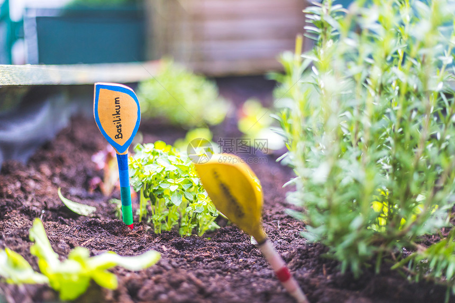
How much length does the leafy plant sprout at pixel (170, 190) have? 15.4 cm
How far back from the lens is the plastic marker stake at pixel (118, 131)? 54.7 cm
